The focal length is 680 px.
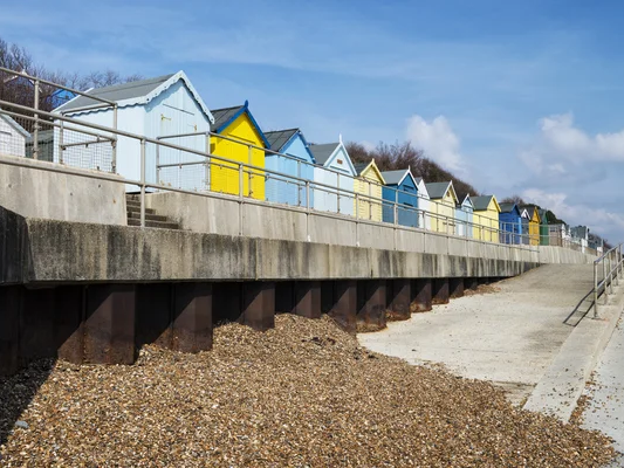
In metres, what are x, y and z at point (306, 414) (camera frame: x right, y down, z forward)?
(-0.06, 1.83, 6.84)

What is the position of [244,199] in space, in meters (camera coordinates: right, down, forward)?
(-1.09, -0.55, 10.85)

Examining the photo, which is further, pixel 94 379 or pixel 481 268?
pixel 481 268

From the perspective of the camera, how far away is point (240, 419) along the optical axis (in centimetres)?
638

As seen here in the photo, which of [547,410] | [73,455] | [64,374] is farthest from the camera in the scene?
[547,410]

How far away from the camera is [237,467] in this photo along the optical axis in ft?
18.0

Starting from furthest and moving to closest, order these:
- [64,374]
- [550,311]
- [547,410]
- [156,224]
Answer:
1. [550,311]
2. [156,224]
3. [547,410]
4. [64,374]

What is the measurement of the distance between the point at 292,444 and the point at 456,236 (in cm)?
1585

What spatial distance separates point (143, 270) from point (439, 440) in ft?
12.4

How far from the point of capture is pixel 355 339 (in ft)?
41.5

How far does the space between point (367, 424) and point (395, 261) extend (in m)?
8.45

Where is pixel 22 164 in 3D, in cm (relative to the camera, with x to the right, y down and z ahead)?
(-306, -74, 713)

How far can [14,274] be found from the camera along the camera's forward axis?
5981 mm

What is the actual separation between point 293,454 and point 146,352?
2.88 meters

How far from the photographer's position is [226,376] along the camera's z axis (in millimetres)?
7738

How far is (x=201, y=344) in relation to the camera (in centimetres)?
881

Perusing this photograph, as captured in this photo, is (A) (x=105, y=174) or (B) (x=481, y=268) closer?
(A) (x=105, y=174)

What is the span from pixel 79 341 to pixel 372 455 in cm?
334

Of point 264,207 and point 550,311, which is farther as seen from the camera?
point 550,311

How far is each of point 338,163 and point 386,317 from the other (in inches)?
550

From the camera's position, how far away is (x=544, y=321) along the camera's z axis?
14.8 m

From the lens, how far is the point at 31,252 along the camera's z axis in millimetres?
6551

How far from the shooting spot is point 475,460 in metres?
6.34
